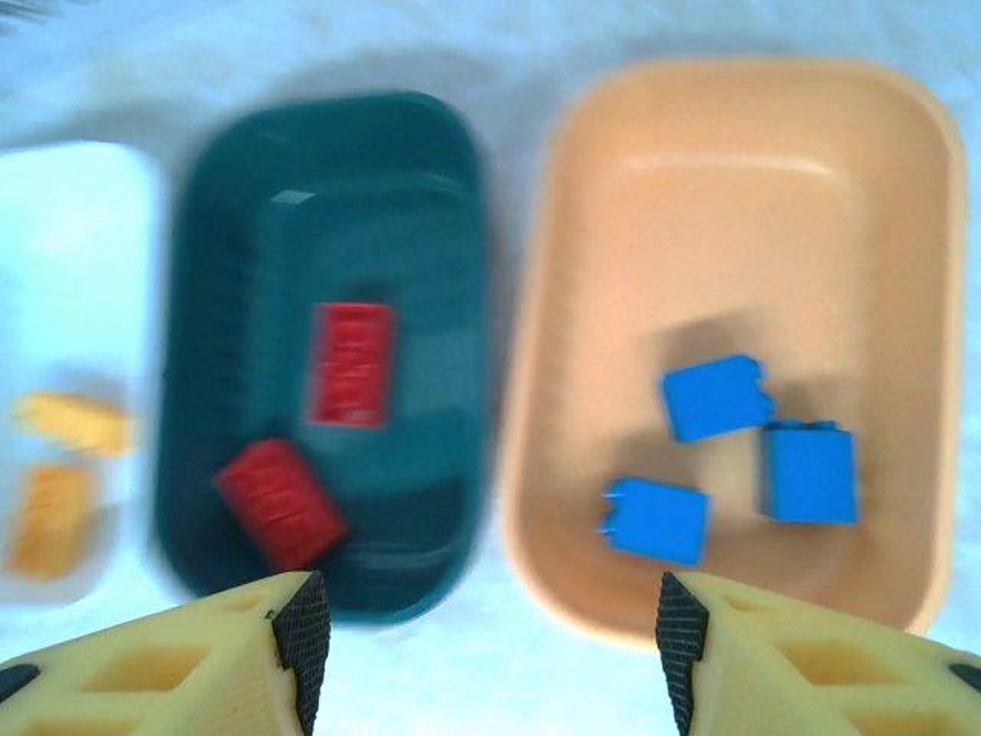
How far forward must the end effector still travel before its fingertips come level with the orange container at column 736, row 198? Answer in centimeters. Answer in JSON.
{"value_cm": 24.5}
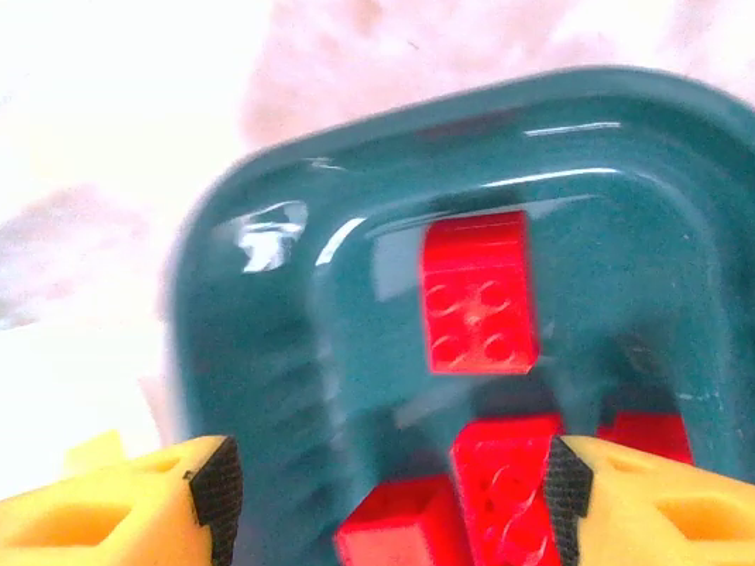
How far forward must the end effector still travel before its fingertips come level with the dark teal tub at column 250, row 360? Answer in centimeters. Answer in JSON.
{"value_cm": 8.4}
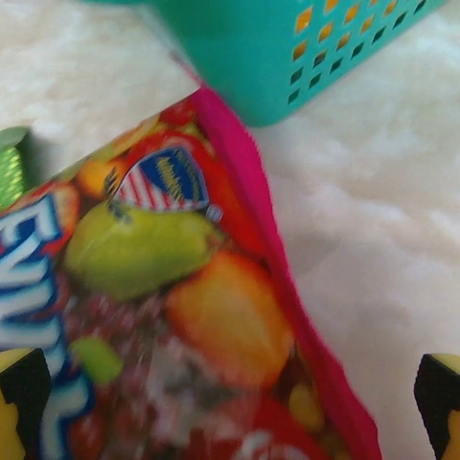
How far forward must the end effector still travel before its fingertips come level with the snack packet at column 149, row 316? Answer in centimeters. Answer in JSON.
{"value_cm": 1.1}
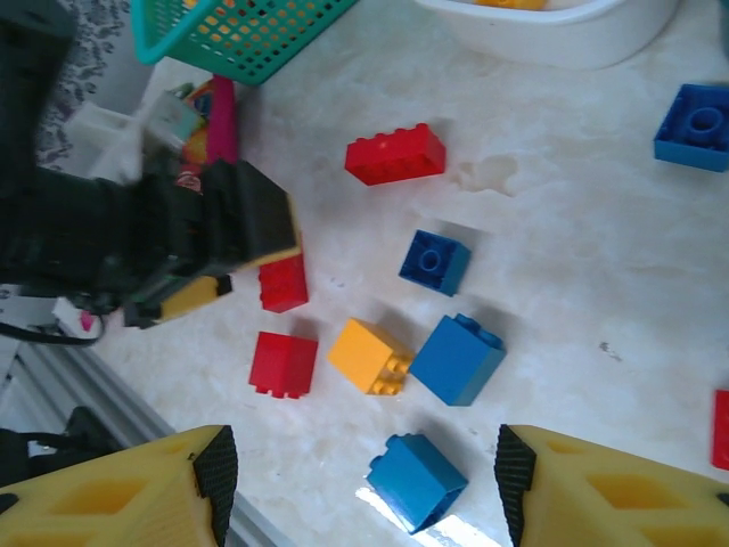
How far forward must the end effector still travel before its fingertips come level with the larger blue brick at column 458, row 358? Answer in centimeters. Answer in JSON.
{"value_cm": 12.6}
